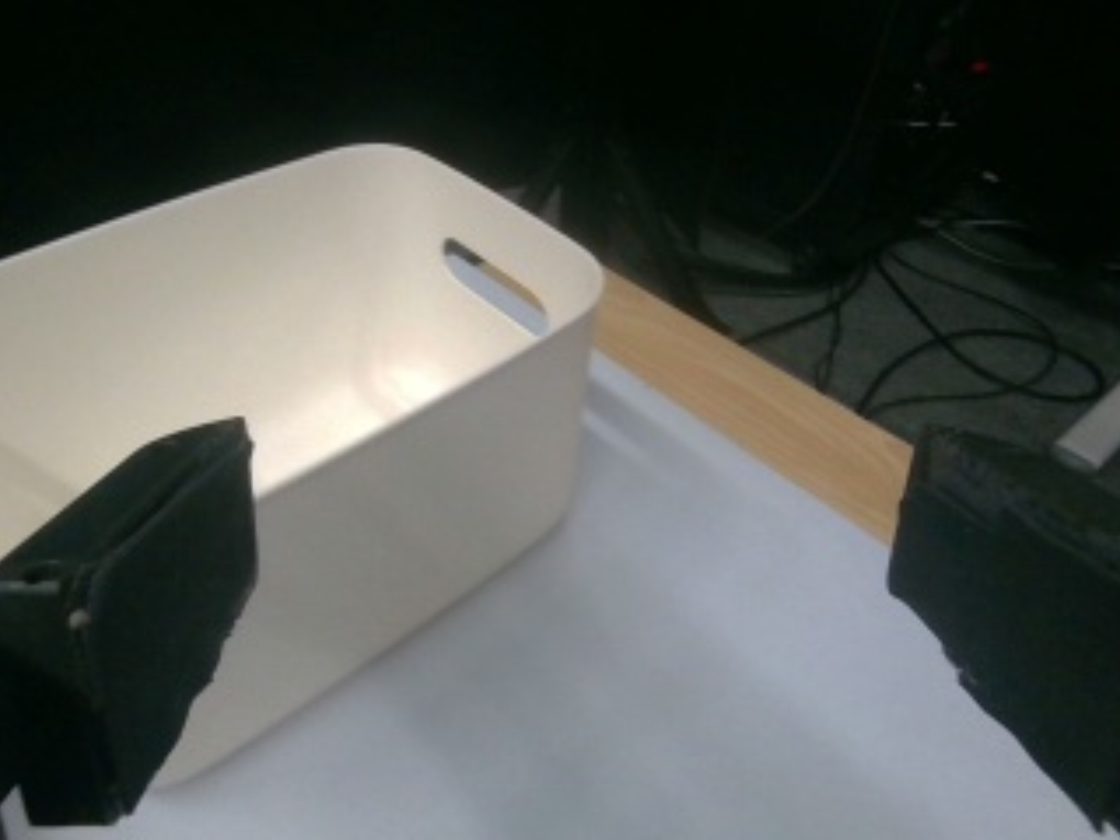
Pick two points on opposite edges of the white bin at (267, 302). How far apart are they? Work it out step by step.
Actual size ≈ 22.5 cm
Edge pixels: (164, 203), (333, 682)
Size in pixels = √((333 - 164)² + (682 - 203)²) = 508 px
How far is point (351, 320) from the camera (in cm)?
44.5
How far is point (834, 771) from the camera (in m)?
0.31
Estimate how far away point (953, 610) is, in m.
0.08
